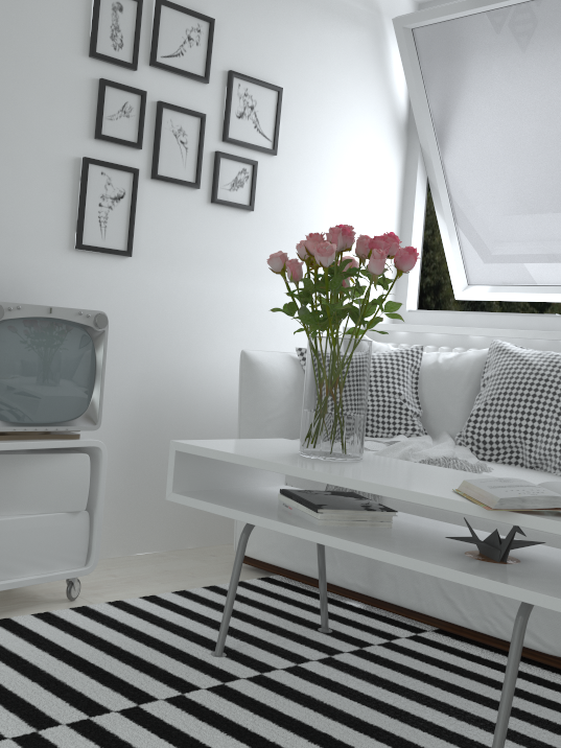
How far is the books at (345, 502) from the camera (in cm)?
232.2
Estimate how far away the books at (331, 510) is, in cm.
232.3
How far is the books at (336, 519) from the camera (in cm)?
231.8
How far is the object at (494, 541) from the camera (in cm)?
197.9
